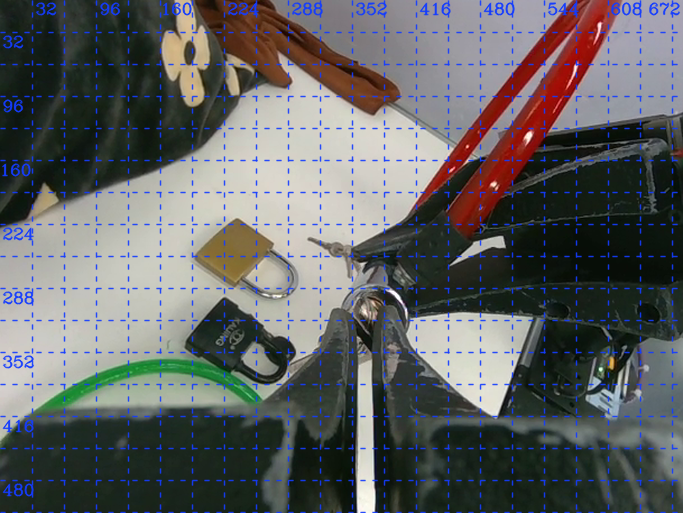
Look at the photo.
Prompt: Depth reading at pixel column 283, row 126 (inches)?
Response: Approximately 26.1 inches.

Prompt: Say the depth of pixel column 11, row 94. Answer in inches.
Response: Approximately 15.2 inches.

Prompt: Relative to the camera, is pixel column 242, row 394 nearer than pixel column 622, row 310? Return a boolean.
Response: False

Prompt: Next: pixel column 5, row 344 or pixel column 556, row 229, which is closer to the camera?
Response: Pixel column 556, row 229.

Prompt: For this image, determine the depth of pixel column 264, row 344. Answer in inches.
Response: Approximately 18.3 inches.

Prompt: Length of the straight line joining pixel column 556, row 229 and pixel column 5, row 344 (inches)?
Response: Approximately 17.0 inches.

